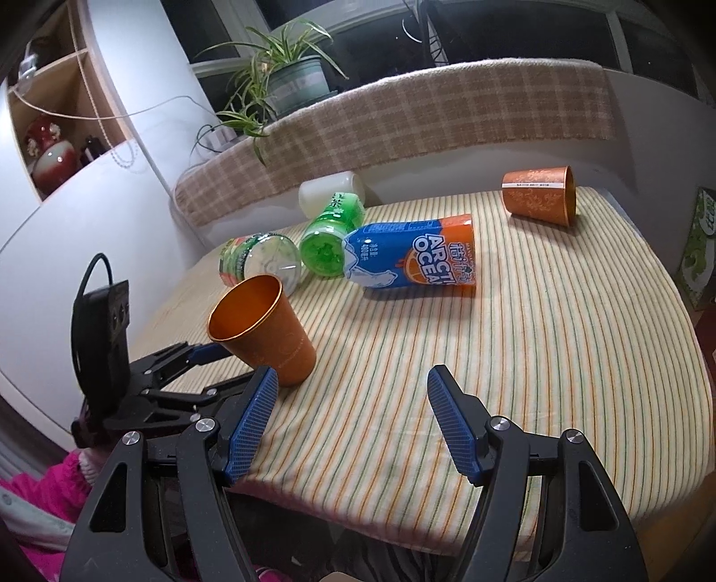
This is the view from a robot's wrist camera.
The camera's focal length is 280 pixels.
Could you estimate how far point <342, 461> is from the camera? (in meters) Around 0.165 m
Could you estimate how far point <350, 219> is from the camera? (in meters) Around 0.320 m
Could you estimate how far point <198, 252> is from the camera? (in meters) Around 0.646 m
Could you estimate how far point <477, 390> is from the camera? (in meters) Around 0.168 m
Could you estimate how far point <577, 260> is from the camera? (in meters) Around 0.202 m
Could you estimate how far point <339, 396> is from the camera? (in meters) Around 0.207 m
